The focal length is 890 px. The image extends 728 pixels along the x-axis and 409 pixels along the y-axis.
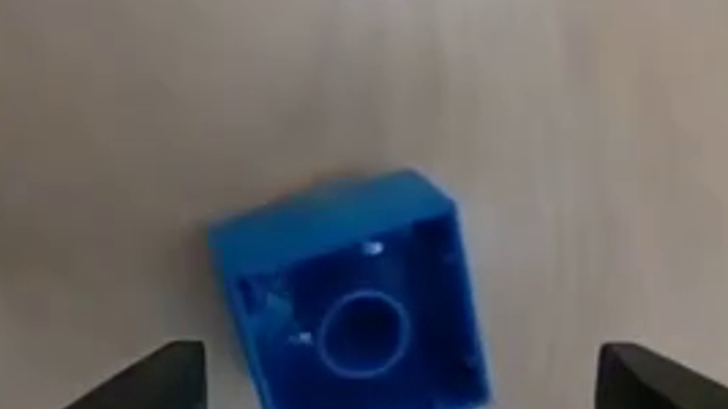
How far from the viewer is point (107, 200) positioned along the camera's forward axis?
0.411 ft

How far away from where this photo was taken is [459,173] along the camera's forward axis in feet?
0.455

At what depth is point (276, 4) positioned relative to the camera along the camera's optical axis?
124 mm

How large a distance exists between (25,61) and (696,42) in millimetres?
102

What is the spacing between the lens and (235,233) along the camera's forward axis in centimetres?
12.9

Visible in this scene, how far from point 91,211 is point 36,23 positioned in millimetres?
27

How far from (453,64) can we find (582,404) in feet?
0.216

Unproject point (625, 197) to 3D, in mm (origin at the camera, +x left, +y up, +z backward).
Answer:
(-43, 1, -148)

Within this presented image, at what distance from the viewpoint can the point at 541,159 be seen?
5.57 inches

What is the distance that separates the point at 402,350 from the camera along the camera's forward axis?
0.439ft

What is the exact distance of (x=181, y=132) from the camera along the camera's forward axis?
12.6 centimetres

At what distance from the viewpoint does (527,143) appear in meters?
0.140

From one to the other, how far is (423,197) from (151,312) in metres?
0.044

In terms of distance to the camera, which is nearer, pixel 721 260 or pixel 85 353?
pixel 85 353

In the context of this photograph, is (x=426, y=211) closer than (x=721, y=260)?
Yes

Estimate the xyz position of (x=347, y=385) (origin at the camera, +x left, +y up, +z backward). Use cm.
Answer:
(0.3, -2.8, -13.4)
